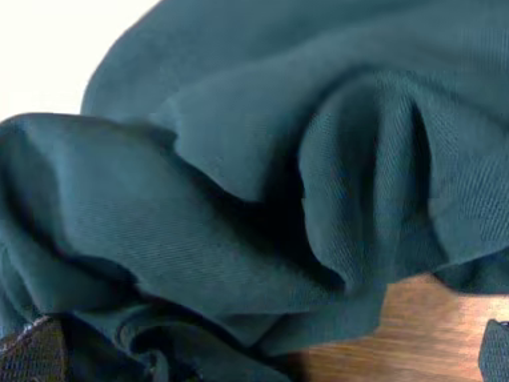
To face the dark green garment located at <384, 113> head-on, the hand should translate 0.030 m to the right and 0.036 m up.
